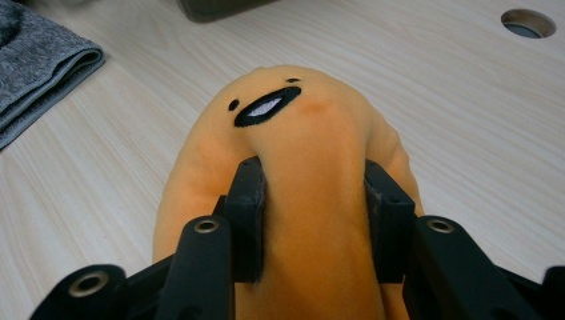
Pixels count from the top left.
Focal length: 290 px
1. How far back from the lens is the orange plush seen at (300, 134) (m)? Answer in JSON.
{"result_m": 0.090}
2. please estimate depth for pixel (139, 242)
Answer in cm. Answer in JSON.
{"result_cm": 19.9}
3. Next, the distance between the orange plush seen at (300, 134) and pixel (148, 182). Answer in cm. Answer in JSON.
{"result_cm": 17.3}
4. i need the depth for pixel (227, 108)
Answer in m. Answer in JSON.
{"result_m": 0.125}
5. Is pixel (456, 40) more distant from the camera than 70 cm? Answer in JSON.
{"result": false}
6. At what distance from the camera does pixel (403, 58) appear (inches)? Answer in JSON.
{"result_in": 11.0}
